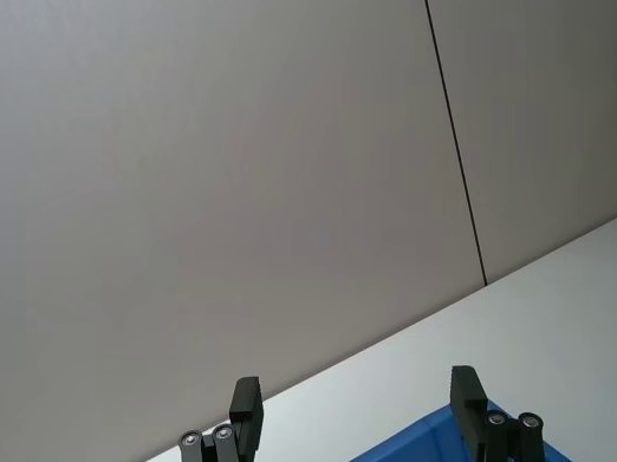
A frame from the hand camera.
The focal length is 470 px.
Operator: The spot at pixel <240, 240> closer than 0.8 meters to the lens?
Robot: Yep
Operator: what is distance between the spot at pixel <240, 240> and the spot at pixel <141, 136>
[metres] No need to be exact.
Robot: 0.15
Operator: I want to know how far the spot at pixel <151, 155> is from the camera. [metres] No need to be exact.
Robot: 0.49
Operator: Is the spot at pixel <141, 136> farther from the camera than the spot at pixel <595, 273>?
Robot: Nope
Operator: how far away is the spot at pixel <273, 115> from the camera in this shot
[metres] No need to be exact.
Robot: 0.52
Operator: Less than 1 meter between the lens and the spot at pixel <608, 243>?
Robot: Yep
